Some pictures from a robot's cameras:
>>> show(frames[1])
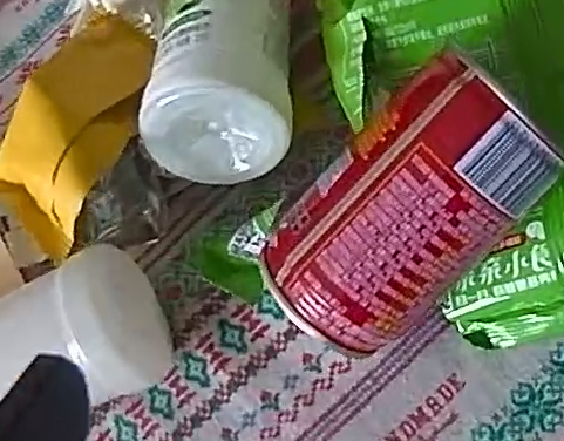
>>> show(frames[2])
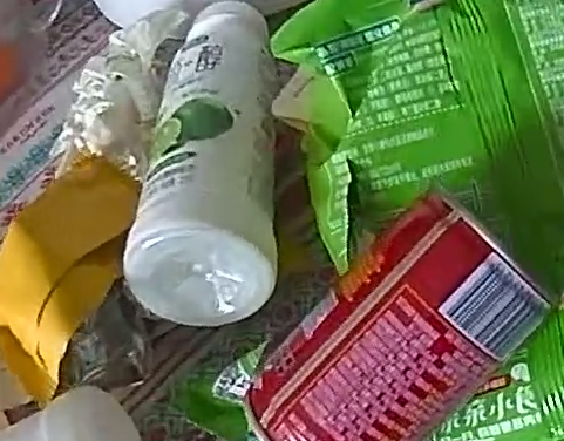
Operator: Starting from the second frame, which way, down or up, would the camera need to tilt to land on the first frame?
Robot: Down
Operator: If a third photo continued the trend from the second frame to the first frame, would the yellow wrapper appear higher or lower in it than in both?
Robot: Higher
